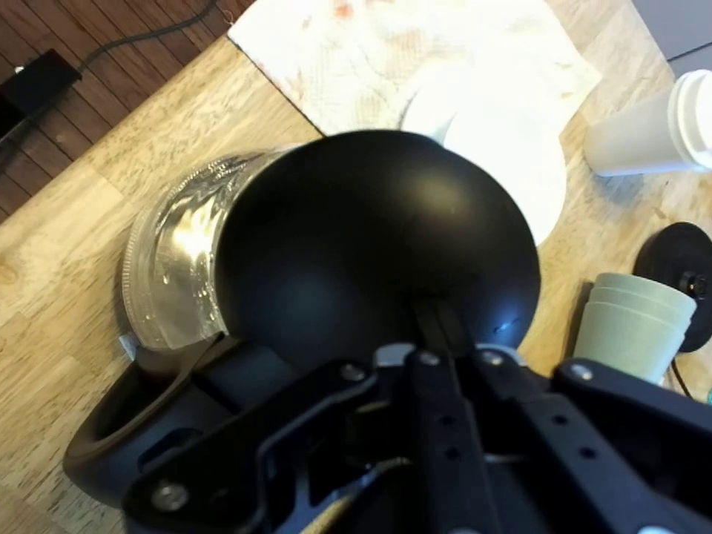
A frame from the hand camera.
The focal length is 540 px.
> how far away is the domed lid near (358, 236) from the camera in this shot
7 inches
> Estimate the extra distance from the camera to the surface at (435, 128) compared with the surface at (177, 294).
6 inches
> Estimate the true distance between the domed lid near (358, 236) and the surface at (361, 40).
13 inches
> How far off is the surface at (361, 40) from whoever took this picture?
18 inches
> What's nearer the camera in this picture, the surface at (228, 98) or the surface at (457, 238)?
the surface at (457, 238)
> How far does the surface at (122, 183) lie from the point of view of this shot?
14 inches
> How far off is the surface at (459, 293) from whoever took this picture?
7 inches
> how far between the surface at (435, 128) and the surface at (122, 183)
10 inches
